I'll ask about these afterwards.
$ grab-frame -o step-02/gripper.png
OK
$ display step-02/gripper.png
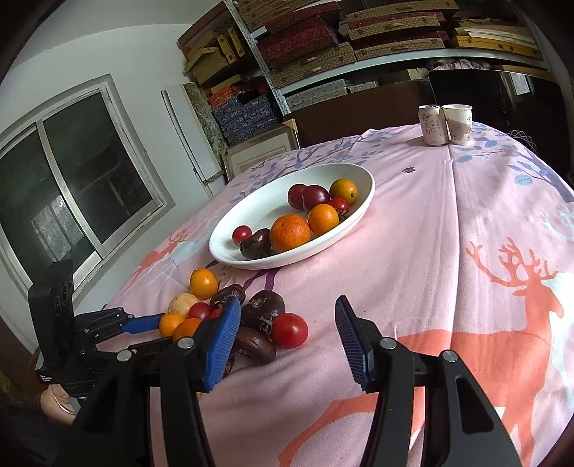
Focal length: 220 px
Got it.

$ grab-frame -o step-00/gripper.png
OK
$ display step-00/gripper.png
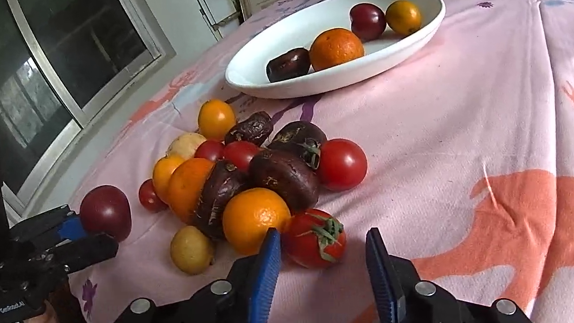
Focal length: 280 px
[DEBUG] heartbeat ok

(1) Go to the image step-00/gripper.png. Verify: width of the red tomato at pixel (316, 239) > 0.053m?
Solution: no
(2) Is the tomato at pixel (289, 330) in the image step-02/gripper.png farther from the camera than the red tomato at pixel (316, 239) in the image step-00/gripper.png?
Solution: yes
